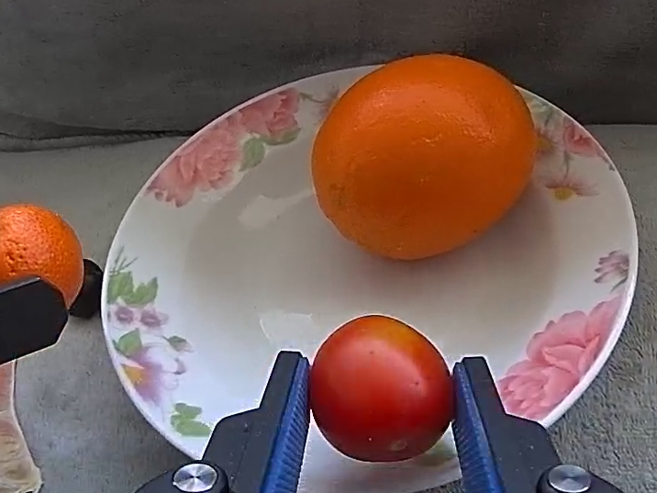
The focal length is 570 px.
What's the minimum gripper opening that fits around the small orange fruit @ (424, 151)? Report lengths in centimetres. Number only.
7.3
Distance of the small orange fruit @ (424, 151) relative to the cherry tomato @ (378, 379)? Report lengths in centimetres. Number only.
7.6
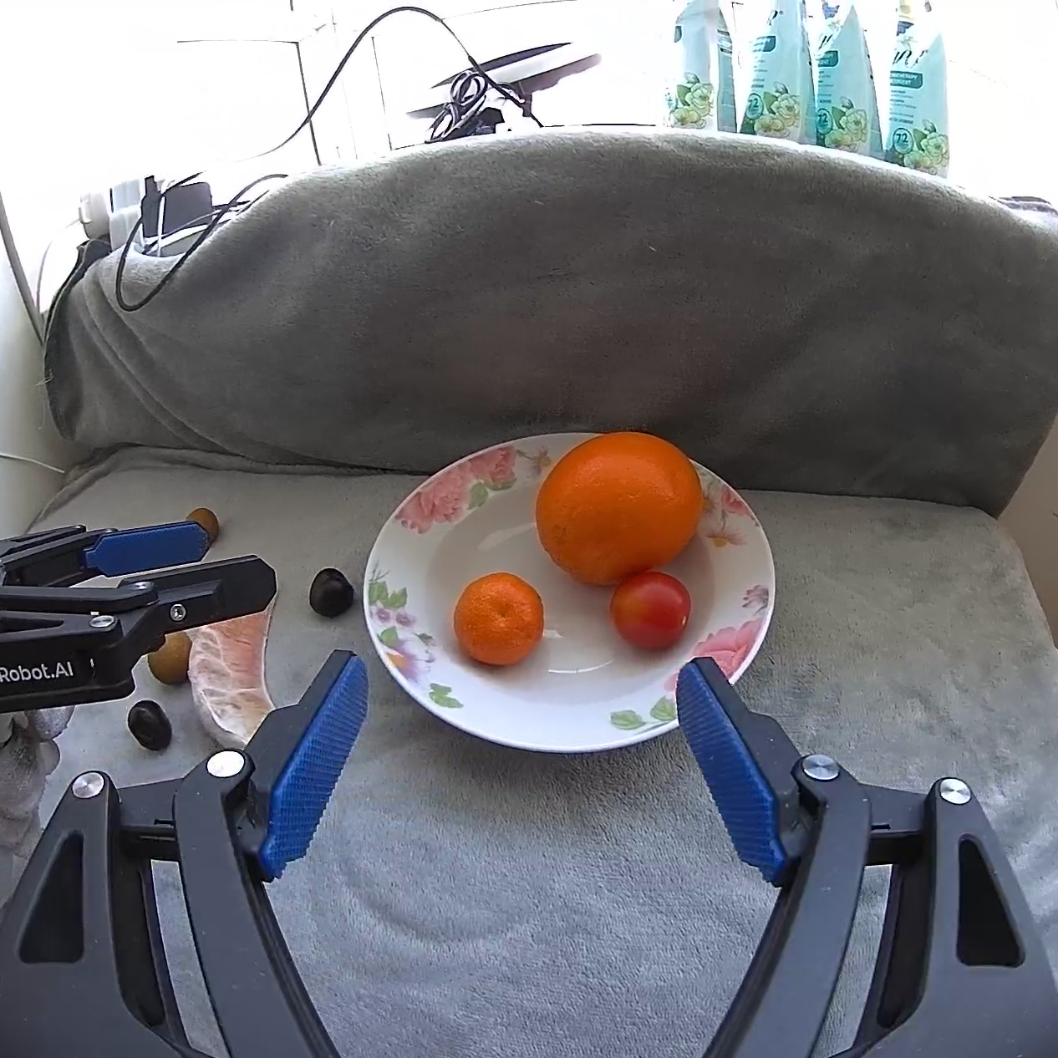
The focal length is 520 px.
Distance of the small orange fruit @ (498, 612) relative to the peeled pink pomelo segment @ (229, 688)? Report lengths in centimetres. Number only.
12.9
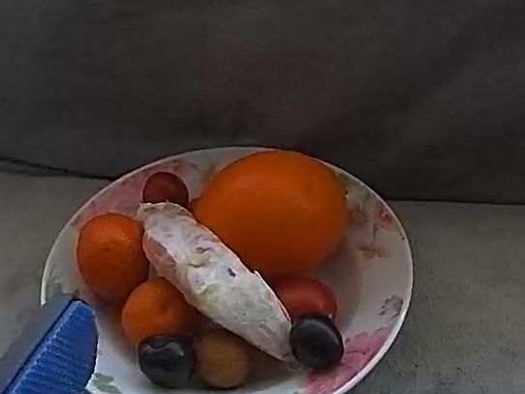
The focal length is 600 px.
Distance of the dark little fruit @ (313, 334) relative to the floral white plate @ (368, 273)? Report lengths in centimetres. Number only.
5.7
